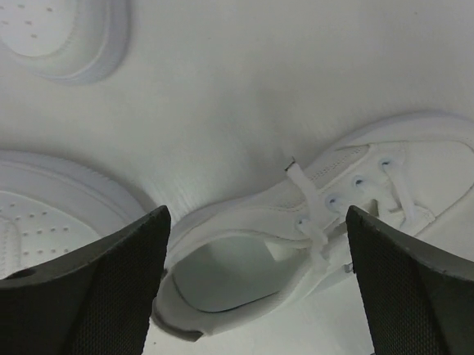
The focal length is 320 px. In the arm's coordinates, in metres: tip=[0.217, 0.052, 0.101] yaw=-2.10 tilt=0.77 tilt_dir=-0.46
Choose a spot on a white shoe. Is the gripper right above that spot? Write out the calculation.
White shoe: at (59, 205)
Spot straight below the gripper: (261, 198)
Gap right in the picture ≈ -0.133 m
Gap up in the picture ≈ -0.008 m
Picture right, in the arm's axes = (cos(yaw), sin(yaw)) = (cos(-2.10), sin(-2.10)) = (-0.505, -0.863)
Picture up, in the arm's axes = (-sin(yaw), cos(yaw)) = (0.863, -0.505)
Move = gap right × picture right + gap up × picture up = -0.133 × (-0.505, -0.863) + (-0.008) × (0.863, -0.505) = (0.060, 0.119) m
Target = tip + move = (0.217, 0.052) + (0.060, 0.119) = (0.277, 0.171) m
Length of the move = √(0.060² + 0.119²) = 0.133 m
Lined up (within 0.02 m)? 0.133 ≥ 0.02, so no
